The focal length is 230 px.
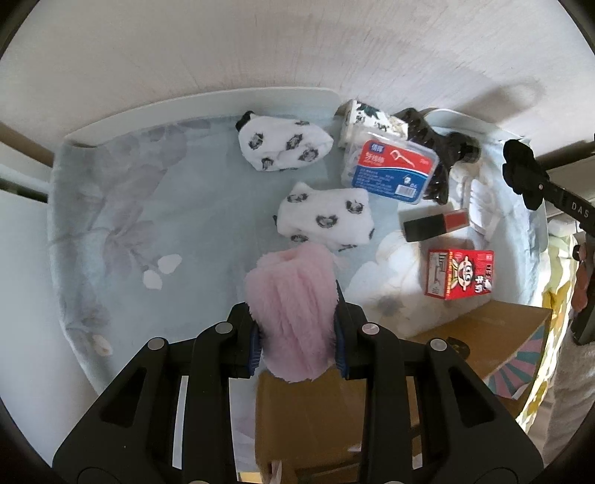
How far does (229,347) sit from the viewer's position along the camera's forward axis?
7.6 cm

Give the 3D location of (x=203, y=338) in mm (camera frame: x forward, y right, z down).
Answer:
(74, -34, 34)

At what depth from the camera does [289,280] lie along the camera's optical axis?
9.6cm

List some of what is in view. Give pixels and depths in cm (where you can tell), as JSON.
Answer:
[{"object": "fluffy pink sock", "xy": [295, 309], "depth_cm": 9.2}, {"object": "white spotted sock", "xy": [325, 220]}, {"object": "red carton", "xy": [459, 273]}, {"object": "floss pick box", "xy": [390, 169]}, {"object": "black-and-red bar", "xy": [435, 225]}, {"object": "brown cardboard box", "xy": [334, 420]}]

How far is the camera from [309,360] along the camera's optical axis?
91mm

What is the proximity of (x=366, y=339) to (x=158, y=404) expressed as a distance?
75 millimetres

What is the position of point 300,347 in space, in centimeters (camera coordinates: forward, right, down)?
(9.0, 0.2, 4.2)

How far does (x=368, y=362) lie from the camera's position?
0.07 meters

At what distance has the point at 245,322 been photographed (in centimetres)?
8.9

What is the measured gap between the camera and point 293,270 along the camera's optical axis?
0.325ft

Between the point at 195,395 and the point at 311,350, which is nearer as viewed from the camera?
the point at 195,395

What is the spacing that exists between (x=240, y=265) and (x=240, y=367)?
0.13 meters

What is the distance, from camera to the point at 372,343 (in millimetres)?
72

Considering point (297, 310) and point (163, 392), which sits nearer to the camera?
point (163, 392)

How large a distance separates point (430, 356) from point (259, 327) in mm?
69

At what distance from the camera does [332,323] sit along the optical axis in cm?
9.3

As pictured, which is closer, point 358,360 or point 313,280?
point 358,360
